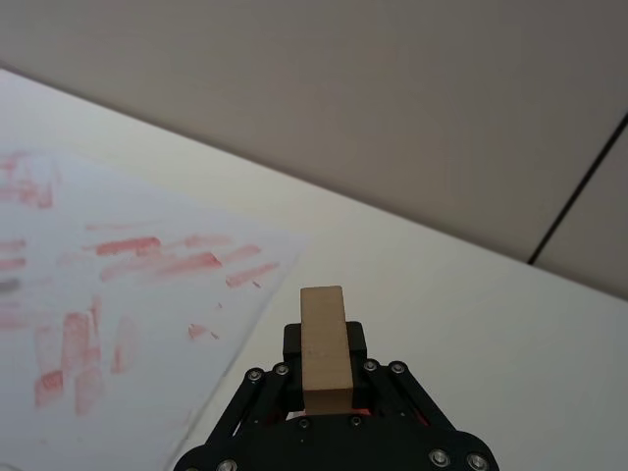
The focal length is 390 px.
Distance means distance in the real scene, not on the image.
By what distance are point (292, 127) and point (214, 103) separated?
3.68 inches

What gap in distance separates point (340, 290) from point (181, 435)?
0.421 feet

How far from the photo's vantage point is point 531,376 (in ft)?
0.873

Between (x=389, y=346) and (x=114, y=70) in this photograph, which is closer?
(x=389, y=346)

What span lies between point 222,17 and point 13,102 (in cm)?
24.4

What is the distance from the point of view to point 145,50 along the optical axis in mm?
412

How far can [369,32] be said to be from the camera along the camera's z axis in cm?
32.1

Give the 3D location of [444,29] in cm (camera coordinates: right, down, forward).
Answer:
(10.1, -16.1, 30.0)

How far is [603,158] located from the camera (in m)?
0.299

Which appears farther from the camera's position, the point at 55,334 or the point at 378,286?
the point at 378,286

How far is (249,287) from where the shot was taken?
281 millimetres

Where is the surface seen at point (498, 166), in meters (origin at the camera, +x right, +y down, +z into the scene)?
(0.158, -0.060, 0.331)

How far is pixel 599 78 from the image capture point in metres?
0.278

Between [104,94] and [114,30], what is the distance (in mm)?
79

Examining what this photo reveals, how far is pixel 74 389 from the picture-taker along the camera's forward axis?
214 millimetres

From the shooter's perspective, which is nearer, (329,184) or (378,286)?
(378,286)

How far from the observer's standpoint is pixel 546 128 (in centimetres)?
30.5

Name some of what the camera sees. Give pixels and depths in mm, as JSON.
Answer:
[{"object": "stamp", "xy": [322, 325], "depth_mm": 151}]
